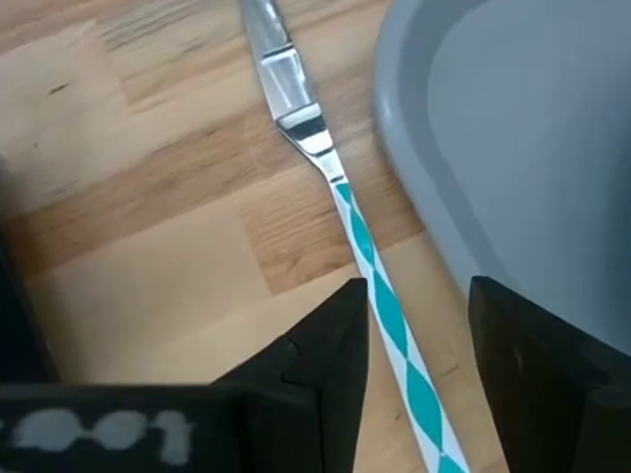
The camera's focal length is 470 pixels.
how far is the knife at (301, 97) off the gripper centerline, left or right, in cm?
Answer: The left/right displacement of the knife at (301, 97) relative to the tool tip is 4.3 centimeters to the left.
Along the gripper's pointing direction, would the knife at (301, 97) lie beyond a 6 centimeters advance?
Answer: yes
